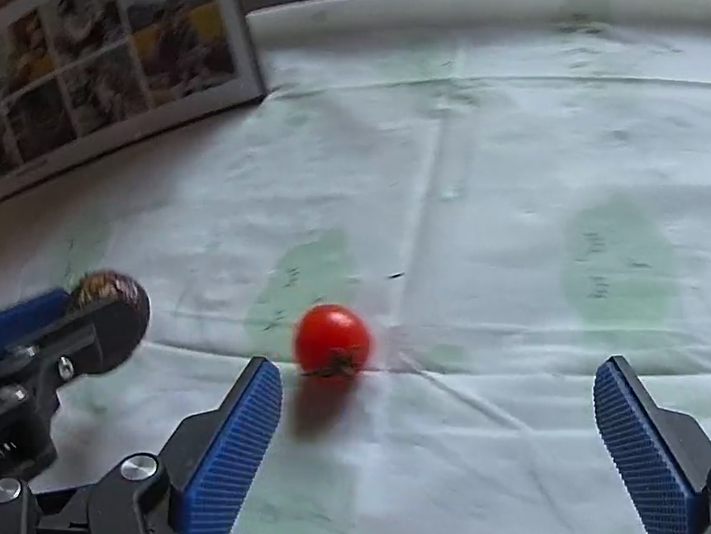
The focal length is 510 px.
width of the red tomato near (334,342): 1.0 inches
